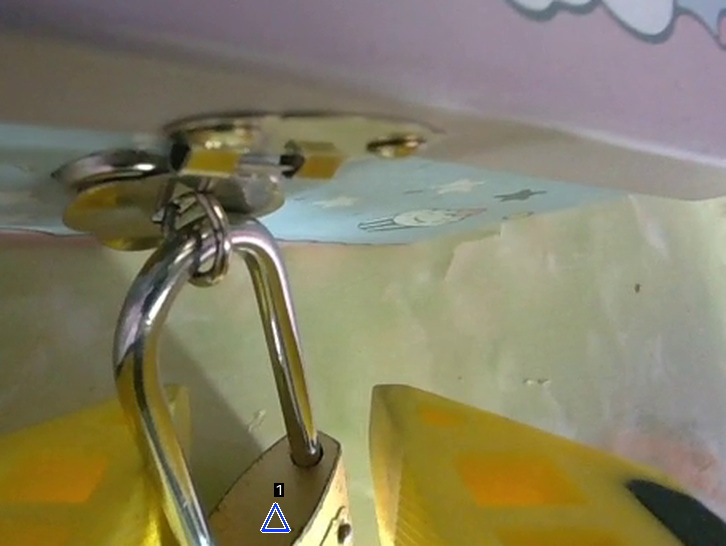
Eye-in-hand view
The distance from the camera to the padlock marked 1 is 0.08 m.
